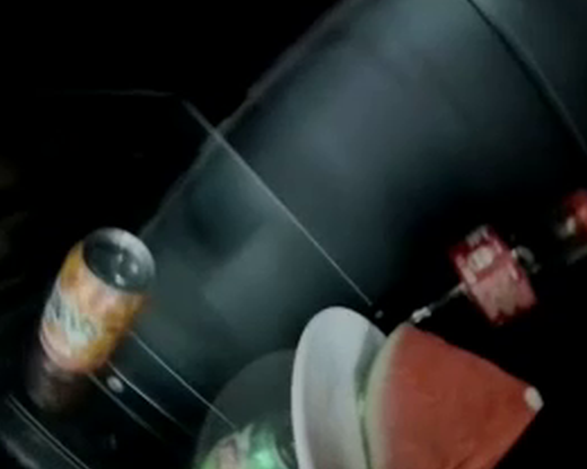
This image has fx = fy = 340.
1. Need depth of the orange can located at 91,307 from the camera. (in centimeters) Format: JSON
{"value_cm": 21.1}
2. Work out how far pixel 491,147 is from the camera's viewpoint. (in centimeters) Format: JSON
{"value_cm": 24.0}
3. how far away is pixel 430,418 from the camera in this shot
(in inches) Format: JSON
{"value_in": 4.2}
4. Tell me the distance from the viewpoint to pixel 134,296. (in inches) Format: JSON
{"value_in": 8.8}
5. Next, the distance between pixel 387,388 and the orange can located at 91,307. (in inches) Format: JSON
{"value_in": 7.6}
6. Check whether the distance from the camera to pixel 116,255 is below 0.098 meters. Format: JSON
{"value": false}
